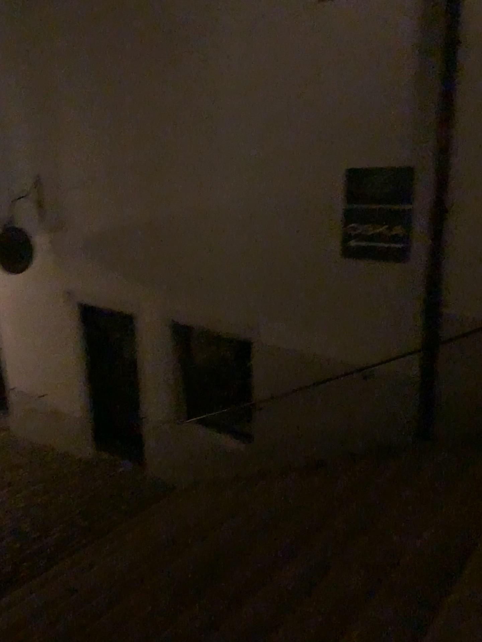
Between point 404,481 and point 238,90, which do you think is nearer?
point 404,481

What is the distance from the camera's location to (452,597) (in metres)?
1.99

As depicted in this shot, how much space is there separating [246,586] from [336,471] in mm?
1754

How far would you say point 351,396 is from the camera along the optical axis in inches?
183

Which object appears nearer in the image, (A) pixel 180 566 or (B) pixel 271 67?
(A) pixel 180 566

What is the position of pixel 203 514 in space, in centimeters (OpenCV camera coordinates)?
(-32, 176, 468)

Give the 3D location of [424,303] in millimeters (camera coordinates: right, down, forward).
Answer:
(1376, -78, 3963)

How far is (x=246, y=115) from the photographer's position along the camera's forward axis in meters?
4.65

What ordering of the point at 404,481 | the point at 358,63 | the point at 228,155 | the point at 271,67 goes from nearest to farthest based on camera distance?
1. the point at 404,481
2. the point at 358,63
3. the point at 271,67
4. the point at 228,155

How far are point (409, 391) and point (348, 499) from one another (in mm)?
1095

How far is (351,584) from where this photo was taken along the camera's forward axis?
2523mm

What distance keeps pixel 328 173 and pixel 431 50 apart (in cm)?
111

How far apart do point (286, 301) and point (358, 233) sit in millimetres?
985

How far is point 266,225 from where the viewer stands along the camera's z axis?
4.80 meters

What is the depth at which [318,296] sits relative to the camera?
15.2 feet

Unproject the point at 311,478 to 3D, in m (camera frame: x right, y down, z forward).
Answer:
(0.60, 1.40, 4.49)

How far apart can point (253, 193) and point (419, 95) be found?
162 centimetres

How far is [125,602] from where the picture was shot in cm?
350

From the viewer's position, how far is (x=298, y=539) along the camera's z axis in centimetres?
329

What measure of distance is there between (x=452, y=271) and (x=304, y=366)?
1.67 meters

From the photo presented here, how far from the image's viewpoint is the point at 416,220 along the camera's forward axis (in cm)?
390

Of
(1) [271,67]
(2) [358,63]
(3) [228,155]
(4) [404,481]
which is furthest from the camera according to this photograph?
(3) [228,155]

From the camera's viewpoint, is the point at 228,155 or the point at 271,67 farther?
the point at 228,155
